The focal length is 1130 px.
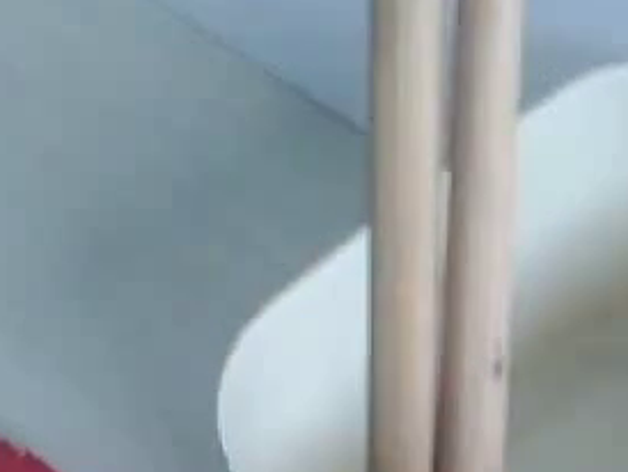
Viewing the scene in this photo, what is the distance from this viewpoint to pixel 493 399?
4.14 inches

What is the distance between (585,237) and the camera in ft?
1.530

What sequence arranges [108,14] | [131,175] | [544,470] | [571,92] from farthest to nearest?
[108,14]
[131,175]
[544,470]
[571,92]

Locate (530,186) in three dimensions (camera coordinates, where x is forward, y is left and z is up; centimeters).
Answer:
(42.9, -8.3, 1.9)

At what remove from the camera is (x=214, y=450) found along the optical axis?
50.6cm

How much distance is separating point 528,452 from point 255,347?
0.570ft

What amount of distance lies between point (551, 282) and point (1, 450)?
0.247 meters

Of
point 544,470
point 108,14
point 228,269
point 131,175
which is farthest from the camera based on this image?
point 108,14

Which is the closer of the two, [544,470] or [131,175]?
[544,470]

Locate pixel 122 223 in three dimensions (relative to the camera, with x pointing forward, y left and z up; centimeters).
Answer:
(61.2, 10.0, 0.6)

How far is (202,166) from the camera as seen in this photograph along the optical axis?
25.03 inches

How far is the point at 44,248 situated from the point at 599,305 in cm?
28.8

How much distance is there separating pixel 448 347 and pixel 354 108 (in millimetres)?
539

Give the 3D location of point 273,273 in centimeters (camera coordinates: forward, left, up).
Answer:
(57.6, 2.0, -1.9)

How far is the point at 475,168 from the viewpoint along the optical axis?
102mm

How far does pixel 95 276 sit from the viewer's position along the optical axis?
0.588 metres

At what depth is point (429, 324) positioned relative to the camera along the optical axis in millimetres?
104

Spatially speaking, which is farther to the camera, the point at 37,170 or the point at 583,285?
the point at 37,170

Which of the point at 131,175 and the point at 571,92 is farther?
the point at 131,175

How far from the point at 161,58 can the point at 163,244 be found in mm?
155

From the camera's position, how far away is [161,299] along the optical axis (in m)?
0.572

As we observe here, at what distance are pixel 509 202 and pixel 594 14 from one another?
38.1cm

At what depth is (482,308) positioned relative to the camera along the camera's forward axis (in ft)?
0.340
